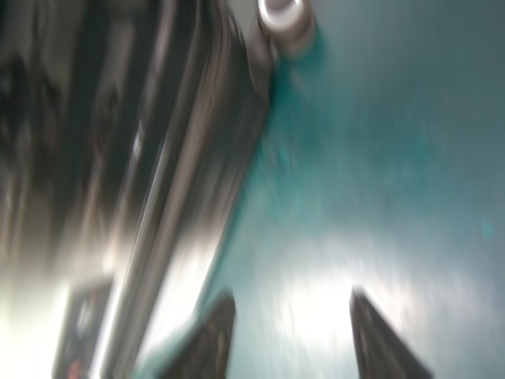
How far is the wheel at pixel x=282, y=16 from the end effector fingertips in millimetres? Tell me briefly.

Approximately 239 mm.

